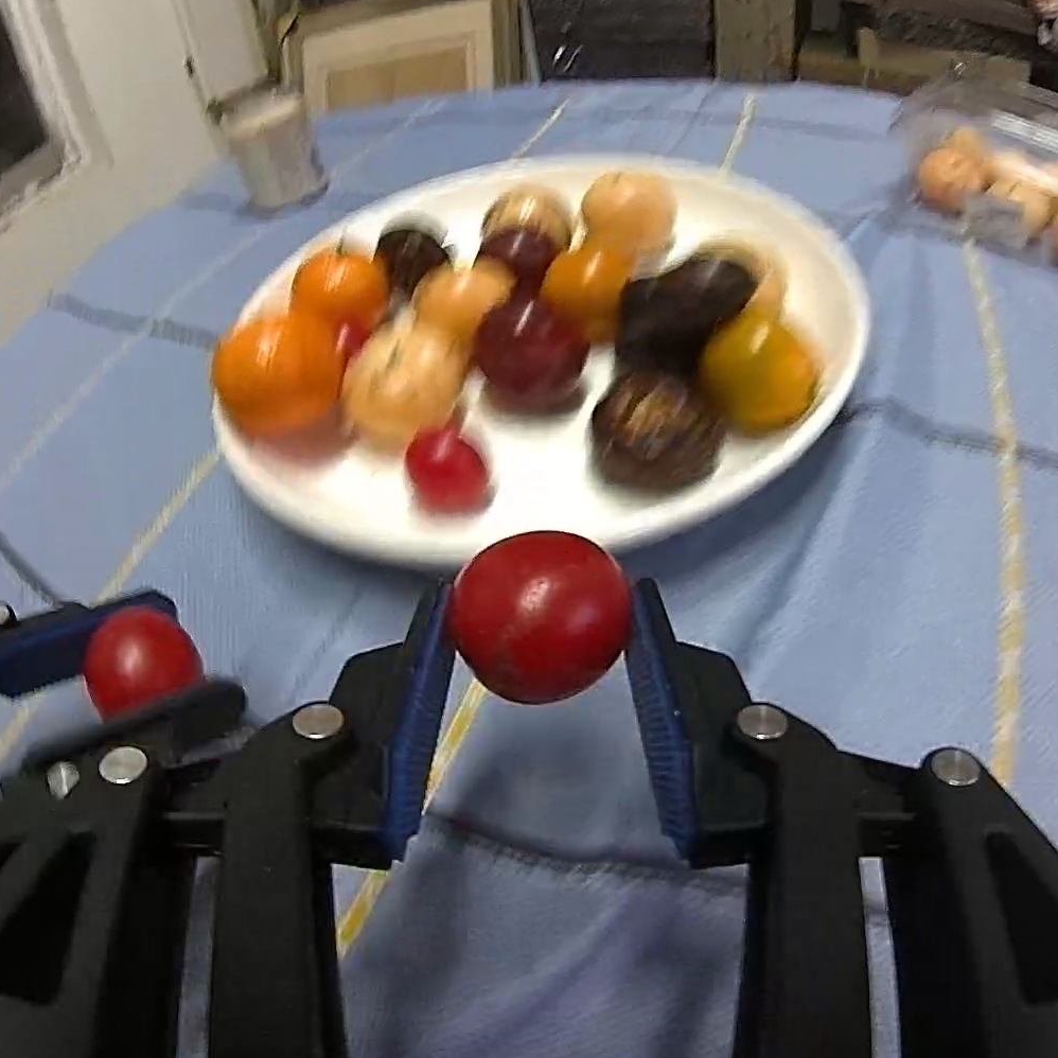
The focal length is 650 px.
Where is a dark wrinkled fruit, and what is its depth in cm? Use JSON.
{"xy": [655, 431], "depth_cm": 19.1}
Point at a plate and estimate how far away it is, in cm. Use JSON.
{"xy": [561, 489], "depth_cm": 20.9}
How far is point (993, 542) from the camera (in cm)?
17.2
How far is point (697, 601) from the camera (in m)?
0.182
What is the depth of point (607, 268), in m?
0.243
